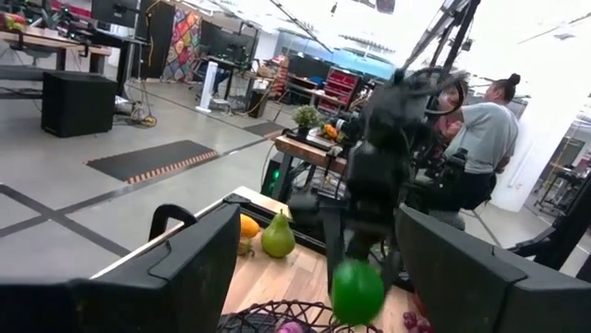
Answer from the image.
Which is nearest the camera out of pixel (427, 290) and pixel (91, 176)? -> pixel (427, 290)
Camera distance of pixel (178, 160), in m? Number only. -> 3.28
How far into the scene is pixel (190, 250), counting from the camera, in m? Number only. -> 0.07
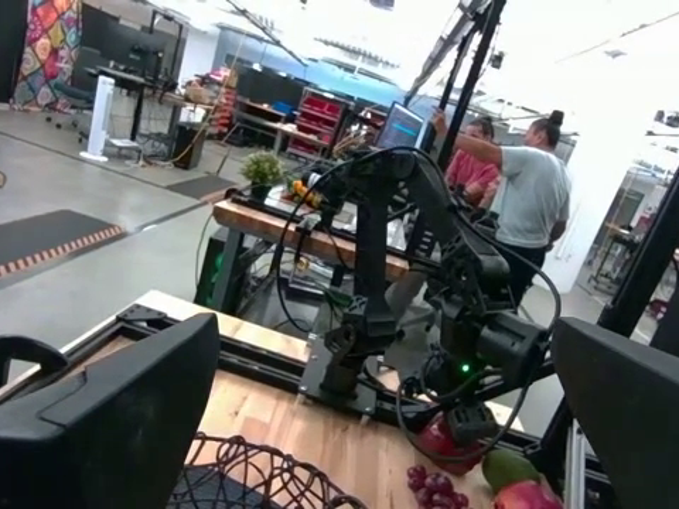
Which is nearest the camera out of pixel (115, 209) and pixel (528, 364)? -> pixel (528, 364)
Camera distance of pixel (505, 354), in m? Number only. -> 0.57
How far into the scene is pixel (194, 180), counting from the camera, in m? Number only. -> 5.46
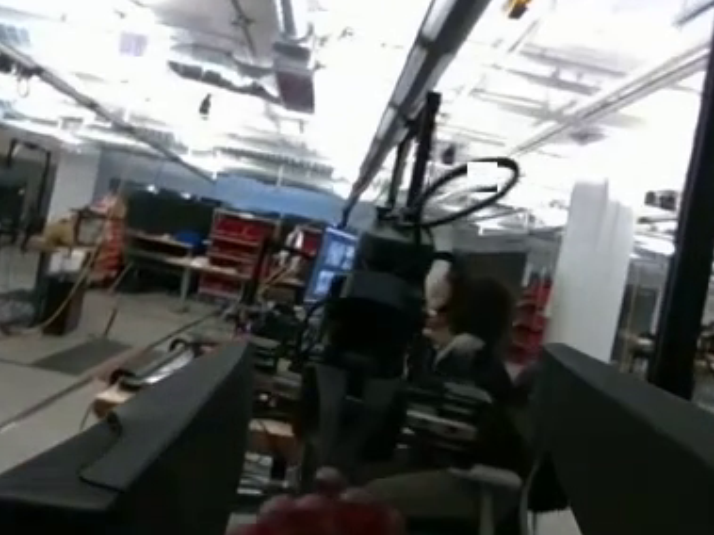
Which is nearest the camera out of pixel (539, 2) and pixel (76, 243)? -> pixel (539, 2)
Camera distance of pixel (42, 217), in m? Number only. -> 5.45
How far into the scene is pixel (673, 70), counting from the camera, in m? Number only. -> 3.74
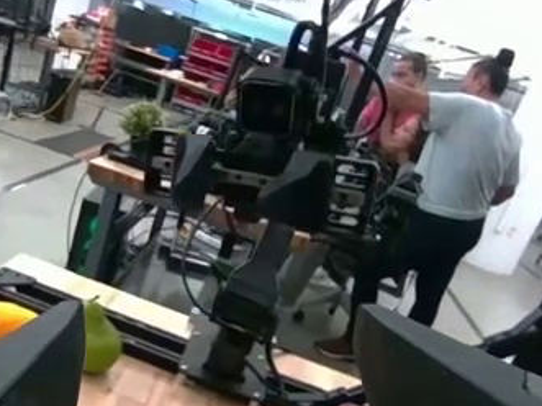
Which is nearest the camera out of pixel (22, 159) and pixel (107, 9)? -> pixel (22, 159)
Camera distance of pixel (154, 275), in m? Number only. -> 2.67
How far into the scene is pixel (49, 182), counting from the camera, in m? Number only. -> 4.04
